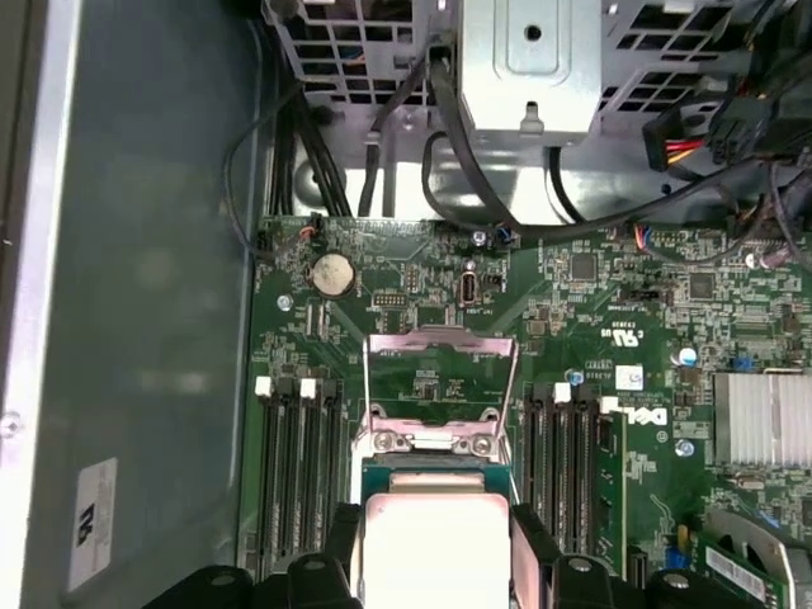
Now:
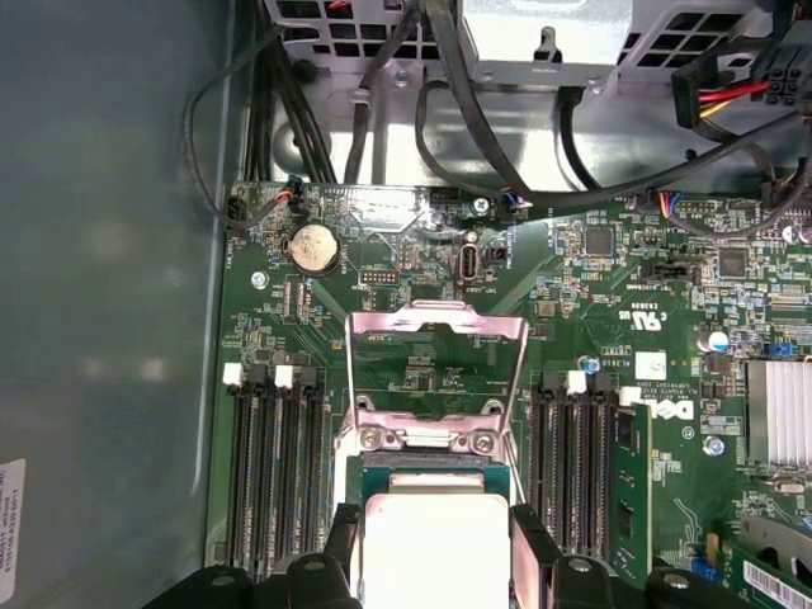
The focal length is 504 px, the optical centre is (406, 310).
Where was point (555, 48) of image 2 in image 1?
[538, 119]
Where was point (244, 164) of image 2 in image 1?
[269, 198]
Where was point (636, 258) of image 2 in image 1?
[616, 282]
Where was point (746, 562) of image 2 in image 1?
[708, 548]
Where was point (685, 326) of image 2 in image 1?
[659, 342]
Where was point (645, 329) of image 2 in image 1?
[624, 345]
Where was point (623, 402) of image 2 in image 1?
[603, 410]
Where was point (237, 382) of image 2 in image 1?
[267, 393]
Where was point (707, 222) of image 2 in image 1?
[679, 250]
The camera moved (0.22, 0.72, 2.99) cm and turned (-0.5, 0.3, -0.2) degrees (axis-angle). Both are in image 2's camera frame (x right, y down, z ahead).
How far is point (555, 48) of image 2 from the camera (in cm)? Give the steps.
In image 1: (538, 119)
Lens distortion: small
Corrected for the turn = (538, 119) rotated by (0.5, -0.3, 0.2) degrees = (536, 115)
Disparity in y = 115 - 48 = 67 px
Pixels from centre = 115 - 310 = -195 px
Depth = (focal length * move down - pixels from centre * move ahead) / disparity = (504 * 0.72 - (-195) * 2.99) / 67 = (362.88 - (-583.05)) / 67 = 945.93 / 67 = 14.1 cm
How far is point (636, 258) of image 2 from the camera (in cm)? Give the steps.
In image 1: (616, 282)
Lens distortion: small
Corrected for the turn = (616, 282) rotated by (0.5, -0.3, 0.2) degrees = (613, 278)
Disparity in x = 613 - 636 = -23 px
Pixels from centre = 613 - 406 = 207 px
Depth = (focal length * move right - pixels from centre * move ahead) / disparity = (504 * 0.22 - 207 * 2.99) / (-23) = (110.88 - 618.93) / (-23) = -508.05 / (-23) = 22.1 cm
